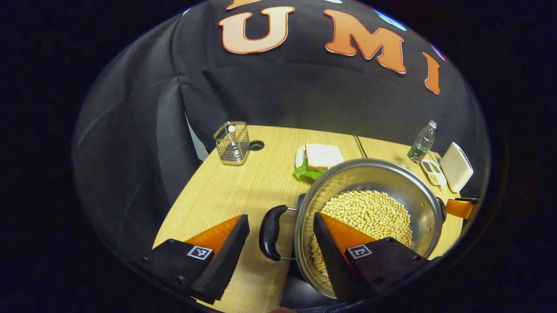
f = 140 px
**Guess how far the point at (313, 193) is from the lens. Tell me briefly.**
184 mm from the camera.

**What's the distance from my viewpoint to the steel pot? Tell me briefly. Don't guess: give 'unknown' if it isn't shown.**
246 mm.

**Of the point at (311, 138) and the point at (176, 222), which one is farther from the camera? Tell me briefly.**
The point at (311, 138) is further.

